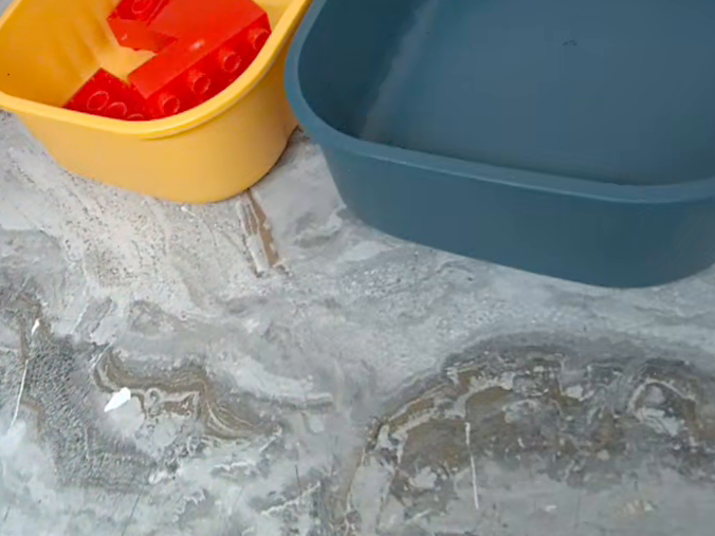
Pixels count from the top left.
[request] At what distance from the camera does pixel x=334, y=25 appear?
[reply] 302mm.
[request] the depth at pixel x=524, y=328?
[reply] 285mm.
[request] camera to pixel x=709, y=316 distance pls
[reply] 279mm.
[request] Estimate the distance between the camera and pixel x=367, y=402.
[reply] 277mm.
